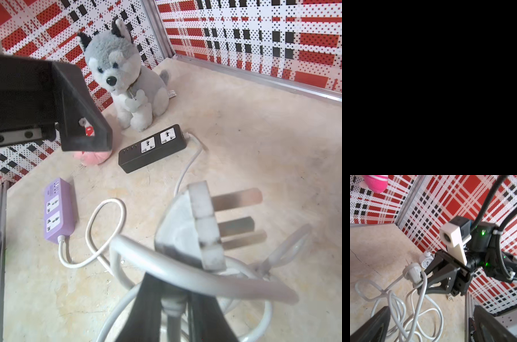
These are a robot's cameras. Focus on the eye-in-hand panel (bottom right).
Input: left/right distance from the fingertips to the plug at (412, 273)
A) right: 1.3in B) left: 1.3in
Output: B) left: 1.3in
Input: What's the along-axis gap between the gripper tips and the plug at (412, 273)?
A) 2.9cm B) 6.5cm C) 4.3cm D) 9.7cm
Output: B) 6.5cm
